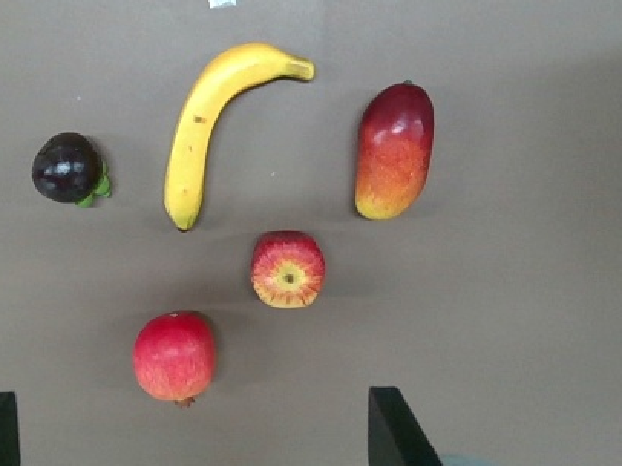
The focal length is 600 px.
Question: How far ahead along the tool axis is the fruit seen at (x=288, y=262) from the TCP?
Answer: Approximately 34.2cm.

Question: The banana relative to the end effector axis, up/down, as seen from the wrist camera?
Answer: Up 12.8cm.

Question: How far must you still advance to be level with the banana?
Answer: Approximately 35.6cm.

Question: is it lined up with the fruit seen at (x=288, y=262) within 3cm or not
Answer yes or no.
Answer: No.

